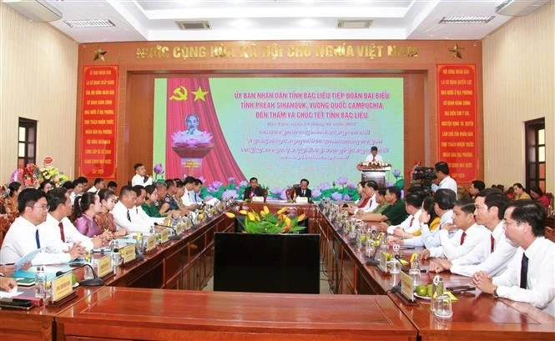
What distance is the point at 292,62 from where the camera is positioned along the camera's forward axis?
25.1ft

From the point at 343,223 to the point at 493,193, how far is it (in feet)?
5.65

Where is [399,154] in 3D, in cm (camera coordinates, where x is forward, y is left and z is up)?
(792, -213, 28)

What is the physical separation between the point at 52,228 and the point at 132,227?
3.31 feet

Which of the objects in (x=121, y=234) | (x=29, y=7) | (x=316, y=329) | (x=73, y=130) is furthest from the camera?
(x=73, y=130)

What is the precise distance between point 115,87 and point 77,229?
5.16 m

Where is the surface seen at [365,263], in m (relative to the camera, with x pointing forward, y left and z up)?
(2.42, -0.47, -0.49)

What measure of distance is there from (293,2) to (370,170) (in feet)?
9.34

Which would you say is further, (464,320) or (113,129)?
(113,129)

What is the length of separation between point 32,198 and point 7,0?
4231 mm

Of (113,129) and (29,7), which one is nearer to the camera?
(29,7)

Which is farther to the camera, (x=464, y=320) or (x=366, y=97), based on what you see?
(x=366, y=97)

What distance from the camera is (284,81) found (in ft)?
26.5

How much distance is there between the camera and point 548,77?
18.8 feet

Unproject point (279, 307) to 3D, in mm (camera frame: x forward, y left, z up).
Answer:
(1446, -5, -436)

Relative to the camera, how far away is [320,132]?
8.03 meters

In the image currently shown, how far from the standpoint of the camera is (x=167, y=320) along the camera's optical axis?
1302 millimetres

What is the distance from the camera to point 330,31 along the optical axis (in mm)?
7605

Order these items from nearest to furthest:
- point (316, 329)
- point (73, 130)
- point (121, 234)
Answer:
point (316, 329), point (121, 234), point (73, 130)

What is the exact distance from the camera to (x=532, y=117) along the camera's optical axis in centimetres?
615

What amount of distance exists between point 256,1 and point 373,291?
5.59m

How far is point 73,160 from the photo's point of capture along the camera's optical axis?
25.6ft

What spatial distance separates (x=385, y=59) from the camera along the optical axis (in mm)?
7570
